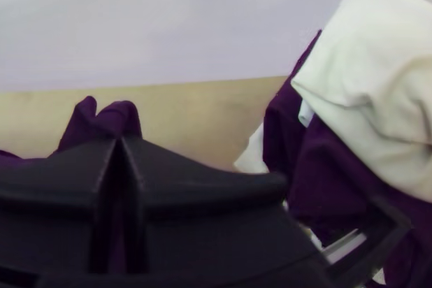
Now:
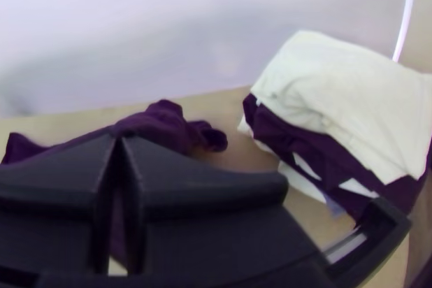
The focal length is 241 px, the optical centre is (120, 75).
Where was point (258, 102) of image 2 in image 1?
[306, 115]
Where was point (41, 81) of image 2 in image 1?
out of view
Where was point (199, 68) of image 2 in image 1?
[170, 42]
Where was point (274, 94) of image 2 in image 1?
[357, 98]
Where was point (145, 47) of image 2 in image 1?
out of view
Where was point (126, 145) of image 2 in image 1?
on the gripper
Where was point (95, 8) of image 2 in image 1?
out of view
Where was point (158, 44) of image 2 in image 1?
out of view
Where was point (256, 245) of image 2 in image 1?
on the gripper
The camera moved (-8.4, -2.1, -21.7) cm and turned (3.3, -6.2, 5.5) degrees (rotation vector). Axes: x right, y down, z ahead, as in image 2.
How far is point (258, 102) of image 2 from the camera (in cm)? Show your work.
In image 1: (306, 115)
Lens distortion: too large to triangulate
Depth ≈ 31.1 cm
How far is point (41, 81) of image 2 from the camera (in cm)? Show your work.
In image 1: out of view, so can't triangulate
Depth ≈ 72.6 cm
